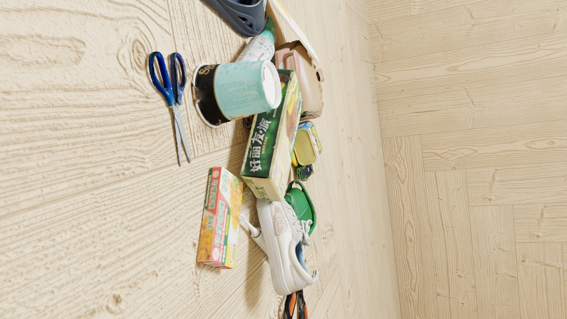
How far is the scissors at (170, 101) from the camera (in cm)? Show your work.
Opposite edges: (155, 51), (190, 162)
Actual size across the line of sight ≈ 16.8 cm
Size in pixels = √((190 − 155)² + (162 − 51)²) = 116 px
Focal length ≈ 410 px
Depth = focal length × actual size / size in pixels = 410 × 16.8 / 116 = 59.4 cm
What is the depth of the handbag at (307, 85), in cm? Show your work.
Opposite edges: (286, 42), (319, 116)
Actual size across the line of sight ≈ 20.4 cm
Size in pixels = √((319 − 286)² + (116 − 42)²) = 81 px
Depth = focal length × actual size / size in pixels = 410 × 20.4 / 81 = 103.3 cm
